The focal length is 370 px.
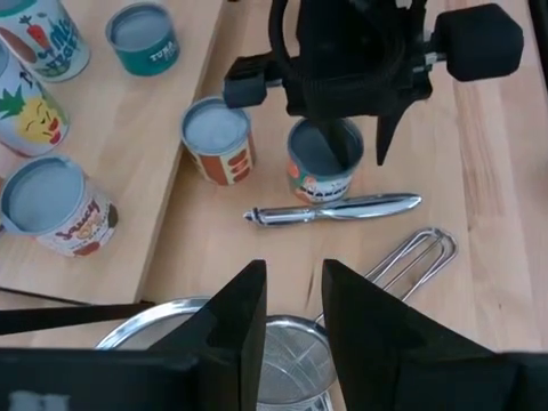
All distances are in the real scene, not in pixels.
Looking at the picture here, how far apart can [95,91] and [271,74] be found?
0.21 meters

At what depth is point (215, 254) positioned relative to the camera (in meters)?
0.34

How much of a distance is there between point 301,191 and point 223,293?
26.4cm

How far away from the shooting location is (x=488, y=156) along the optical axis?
0.37m

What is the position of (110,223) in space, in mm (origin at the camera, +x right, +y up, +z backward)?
(-133, -15, -295)

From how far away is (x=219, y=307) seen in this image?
73 millimetres

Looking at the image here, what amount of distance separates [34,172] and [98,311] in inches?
4.61

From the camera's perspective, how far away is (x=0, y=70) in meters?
0.28

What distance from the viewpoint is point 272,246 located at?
340mm

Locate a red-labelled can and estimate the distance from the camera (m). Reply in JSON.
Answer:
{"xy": [220, 144], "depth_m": 0.329}

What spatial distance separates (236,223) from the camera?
13.76 inches

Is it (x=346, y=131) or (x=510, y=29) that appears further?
(x=346, y=131)

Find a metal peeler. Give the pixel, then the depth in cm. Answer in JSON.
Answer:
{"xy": [333, 211], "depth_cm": 34.4}

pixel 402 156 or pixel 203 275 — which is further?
pixel 402 156

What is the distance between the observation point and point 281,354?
10.57 inches

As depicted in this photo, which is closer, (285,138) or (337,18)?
(337,18)

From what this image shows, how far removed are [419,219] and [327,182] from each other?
10.2 centimetres

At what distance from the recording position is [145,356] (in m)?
0.04

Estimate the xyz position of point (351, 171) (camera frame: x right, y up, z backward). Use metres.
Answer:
(0.063, 0.028, -0.310)
